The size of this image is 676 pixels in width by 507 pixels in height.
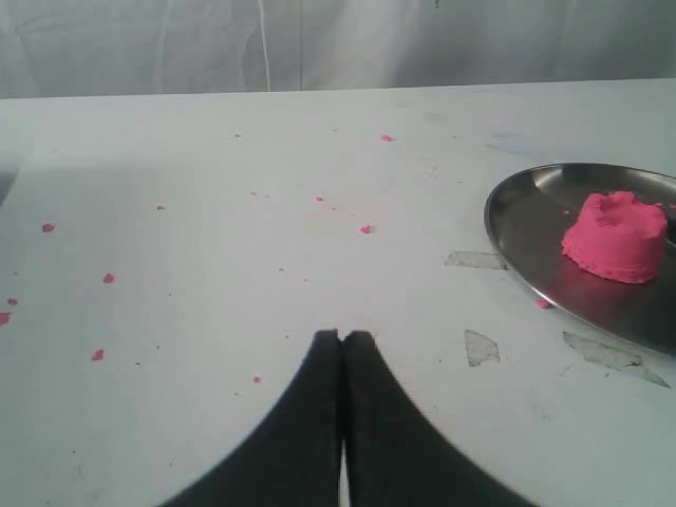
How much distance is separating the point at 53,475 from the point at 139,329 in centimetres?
10.1

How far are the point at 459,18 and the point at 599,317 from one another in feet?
1.798

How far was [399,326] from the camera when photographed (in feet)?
1.166

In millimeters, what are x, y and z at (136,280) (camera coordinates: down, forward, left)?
(37, 389, 149)

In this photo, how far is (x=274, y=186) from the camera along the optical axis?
0.505 meters

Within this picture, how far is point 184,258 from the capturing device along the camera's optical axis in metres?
0.410

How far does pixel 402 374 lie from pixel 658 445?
0.145 metres

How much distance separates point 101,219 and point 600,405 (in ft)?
1.319

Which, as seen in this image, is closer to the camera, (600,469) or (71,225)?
(600,469)

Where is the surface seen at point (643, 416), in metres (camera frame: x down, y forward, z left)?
(0.109, 0.306, -0.179)

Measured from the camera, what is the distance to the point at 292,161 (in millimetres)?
550

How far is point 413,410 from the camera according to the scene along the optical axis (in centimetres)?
8.4

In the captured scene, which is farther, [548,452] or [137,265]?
[137,265]

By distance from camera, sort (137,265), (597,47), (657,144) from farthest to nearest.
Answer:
(597,47)
(657,144)
(137,265)

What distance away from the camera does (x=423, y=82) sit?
82.2 cm

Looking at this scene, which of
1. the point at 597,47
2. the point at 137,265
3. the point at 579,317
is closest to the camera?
the point at 579,317

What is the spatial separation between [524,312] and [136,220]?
32.4 centimetres

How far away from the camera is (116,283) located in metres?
0.385

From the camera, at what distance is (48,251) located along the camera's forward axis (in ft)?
1.356

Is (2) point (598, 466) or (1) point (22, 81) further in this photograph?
(1) point (22, 81)

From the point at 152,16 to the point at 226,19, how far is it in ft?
0.323

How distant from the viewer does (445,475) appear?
65mm

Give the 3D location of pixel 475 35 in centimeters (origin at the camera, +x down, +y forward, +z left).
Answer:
(-29.3, 78.9, -20.9)
